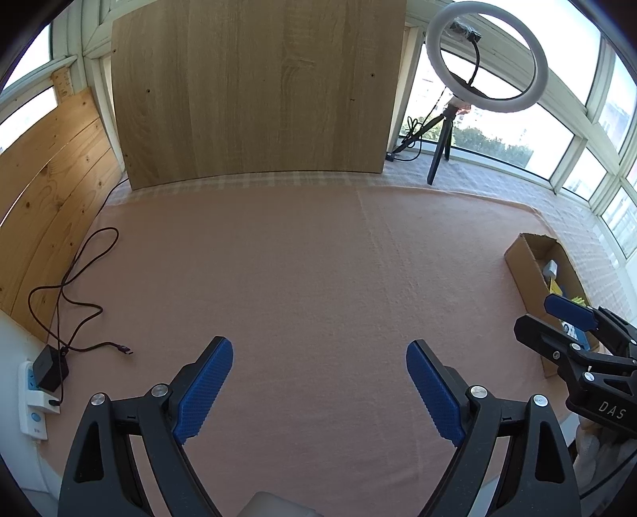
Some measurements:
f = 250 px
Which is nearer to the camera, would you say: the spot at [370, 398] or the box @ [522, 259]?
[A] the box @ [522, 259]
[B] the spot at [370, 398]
B
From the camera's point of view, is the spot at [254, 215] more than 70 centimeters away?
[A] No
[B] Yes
A
